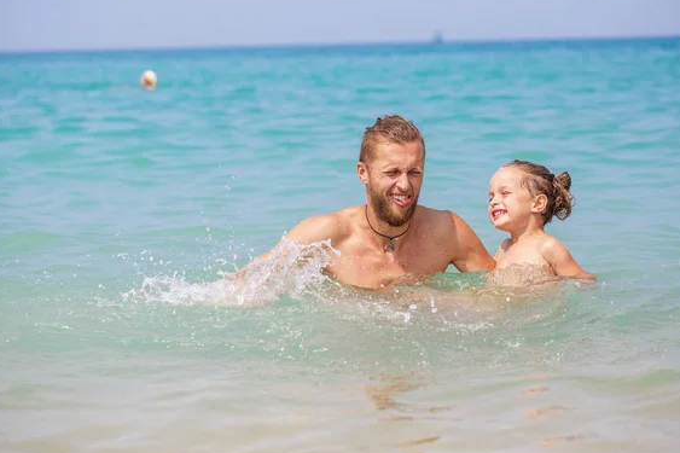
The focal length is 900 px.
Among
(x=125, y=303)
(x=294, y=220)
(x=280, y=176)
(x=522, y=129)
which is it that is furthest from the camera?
(x=522, y=129)

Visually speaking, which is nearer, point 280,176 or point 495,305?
point 495,305

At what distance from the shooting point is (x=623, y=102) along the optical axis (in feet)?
62.7

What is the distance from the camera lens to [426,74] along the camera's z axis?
38639mm

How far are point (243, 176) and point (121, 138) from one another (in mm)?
4789

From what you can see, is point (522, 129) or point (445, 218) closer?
point (445, 218)

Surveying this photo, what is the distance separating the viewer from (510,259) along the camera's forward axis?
5.69 metres

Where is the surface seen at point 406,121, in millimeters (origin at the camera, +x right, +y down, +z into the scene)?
(377, -596, 5111)

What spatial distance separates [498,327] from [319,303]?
107cm

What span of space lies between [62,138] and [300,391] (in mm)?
11530

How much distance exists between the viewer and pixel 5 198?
9242 mm

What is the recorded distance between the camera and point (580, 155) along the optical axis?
38.9 feet

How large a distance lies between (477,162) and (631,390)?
764cm

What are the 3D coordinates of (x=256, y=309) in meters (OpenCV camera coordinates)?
(-0.49, 0.49, 5.25)

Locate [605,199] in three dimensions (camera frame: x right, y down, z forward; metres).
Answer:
(2.62, -0.26, 8.90)

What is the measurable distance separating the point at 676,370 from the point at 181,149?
10087 millimetres

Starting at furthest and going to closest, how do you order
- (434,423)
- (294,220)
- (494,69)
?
(494,69), (294,220), (434,423)

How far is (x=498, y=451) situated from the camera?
11.0 feet

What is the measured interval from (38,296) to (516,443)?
3512mm

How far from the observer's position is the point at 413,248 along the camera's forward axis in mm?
5487

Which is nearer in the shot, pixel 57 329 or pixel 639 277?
pixel 57 329

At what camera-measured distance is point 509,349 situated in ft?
14.7

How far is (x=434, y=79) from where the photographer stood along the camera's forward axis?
33.5 metres
